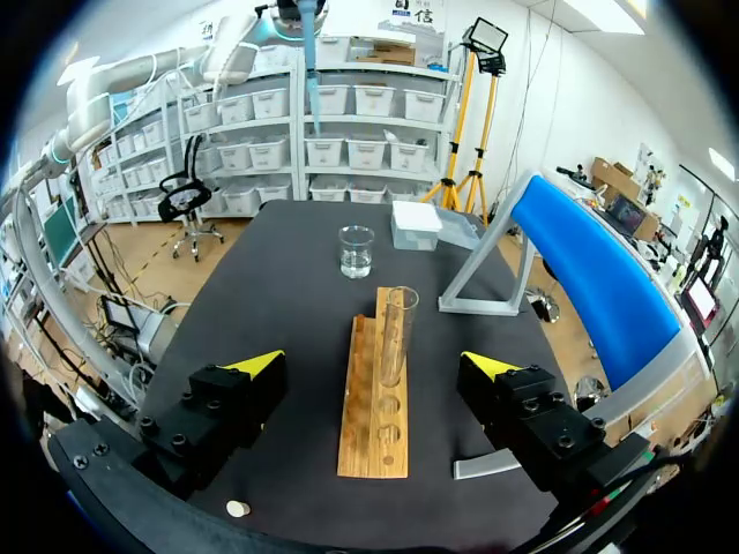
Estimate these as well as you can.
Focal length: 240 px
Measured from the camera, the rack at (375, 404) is 208 mm away.
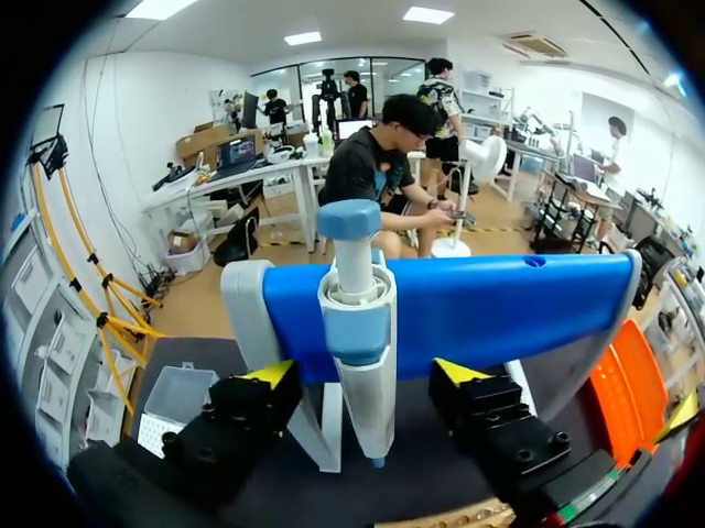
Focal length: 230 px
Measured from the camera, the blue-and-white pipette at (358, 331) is 64 mm away.
